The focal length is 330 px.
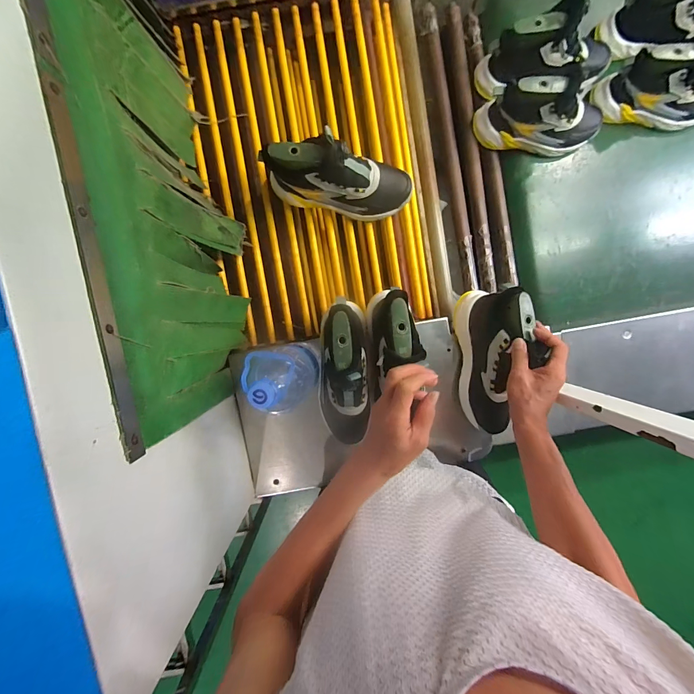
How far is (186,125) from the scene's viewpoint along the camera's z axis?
0.597 meters

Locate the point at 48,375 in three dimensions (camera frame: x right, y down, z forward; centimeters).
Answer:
(-24.3, 2.4, 26.7)

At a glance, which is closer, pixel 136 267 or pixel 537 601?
pixel 537 601

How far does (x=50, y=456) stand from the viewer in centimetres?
25.8

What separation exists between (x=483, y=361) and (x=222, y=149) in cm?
64.3

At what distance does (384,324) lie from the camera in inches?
21.16

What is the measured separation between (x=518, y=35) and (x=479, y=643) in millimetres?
872

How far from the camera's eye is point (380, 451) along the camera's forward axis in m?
0.385

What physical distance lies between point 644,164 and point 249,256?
90.9cm

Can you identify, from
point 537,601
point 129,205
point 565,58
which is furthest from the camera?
point 565,58

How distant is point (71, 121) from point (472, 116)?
70.3 cm

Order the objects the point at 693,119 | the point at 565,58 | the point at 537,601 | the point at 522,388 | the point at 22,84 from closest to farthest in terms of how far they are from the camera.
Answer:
the point at 537,601 < the point at 22,84 < the point at 522,388 < the point at 565,58 < the point at 693,119

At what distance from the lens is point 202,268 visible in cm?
59.6

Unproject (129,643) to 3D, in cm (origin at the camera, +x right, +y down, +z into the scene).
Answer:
(-19.9, 27.1, 30.0)

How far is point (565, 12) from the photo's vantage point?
1.859ft

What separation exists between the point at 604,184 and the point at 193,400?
0.968m

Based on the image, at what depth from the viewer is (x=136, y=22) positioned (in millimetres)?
466

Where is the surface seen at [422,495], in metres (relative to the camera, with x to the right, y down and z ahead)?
(0.110, 0.216, 0.477)

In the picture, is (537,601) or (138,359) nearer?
(537,601)

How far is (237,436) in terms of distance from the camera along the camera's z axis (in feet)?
2.048

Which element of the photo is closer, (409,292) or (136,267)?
(136,267)

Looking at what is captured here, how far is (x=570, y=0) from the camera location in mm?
559

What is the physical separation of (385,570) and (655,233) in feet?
3.022
